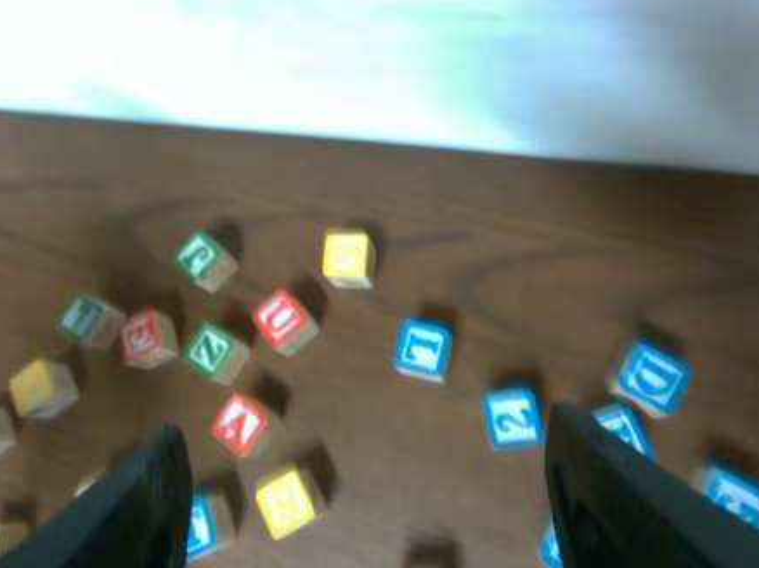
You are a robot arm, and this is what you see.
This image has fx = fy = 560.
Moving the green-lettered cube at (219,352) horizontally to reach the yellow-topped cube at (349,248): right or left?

Right.

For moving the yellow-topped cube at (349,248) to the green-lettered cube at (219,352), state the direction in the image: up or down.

Down.

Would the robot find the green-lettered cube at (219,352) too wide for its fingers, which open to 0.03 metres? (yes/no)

Yes.

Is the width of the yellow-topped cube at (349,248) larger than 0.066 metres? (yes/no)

No.

